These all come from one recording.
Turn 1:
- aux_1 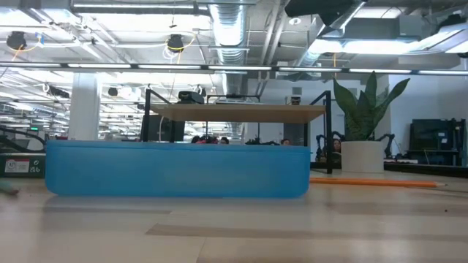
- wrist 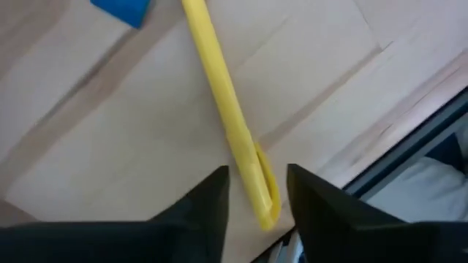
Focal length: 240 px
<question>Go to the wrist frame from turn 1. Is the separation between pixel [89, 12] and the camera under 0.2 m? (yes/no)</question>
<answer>yes</answer>
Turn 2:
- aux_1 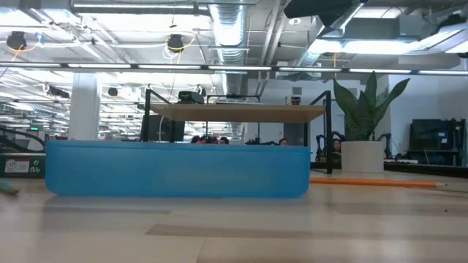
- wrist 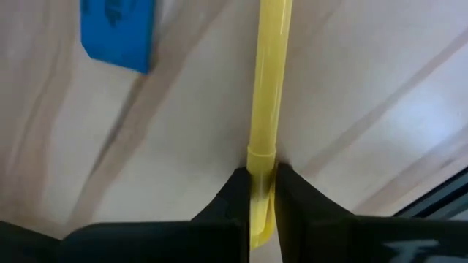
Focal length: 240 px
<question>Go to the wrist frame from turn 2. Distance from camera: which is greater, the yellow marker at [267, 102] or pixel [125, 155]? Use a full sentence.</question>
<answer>Out of the yellow marker at [267, 102] and pixel [125, 155], the one further from the camera is pixel [125, 155].</answer>
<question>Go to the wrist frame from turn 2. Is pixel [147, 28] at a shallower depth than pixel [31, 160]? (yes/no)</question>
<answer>yes</answer>
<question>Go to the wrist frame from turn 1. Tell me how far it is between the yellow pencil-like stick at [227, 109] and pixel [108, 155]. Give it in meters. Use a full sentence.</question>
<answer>As the crow flies, the yellow pencil-like stick at [227, 109] to pixel [108, 155] is 0.065 m.</answer>
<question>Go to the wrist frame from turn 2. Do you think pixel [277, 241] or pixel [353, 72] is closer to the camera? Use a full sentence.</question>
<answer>Of pixel [277, 241] and pixel [353, 72], the one in front from the camera's view is pixel [353, 72].</answer>
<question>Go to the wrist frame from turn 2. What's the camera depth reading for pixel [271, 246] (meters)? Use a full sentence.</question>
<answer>The depth of pixel [271, 246] is 0.120 m.</answer>
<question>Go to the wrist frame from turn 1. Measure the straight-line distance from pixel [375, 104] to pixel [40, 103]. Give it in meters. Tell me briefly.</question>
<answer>Straight-line distance, pixel [375, 104] to pixel [40, 103]: 0.171 m.</answer>
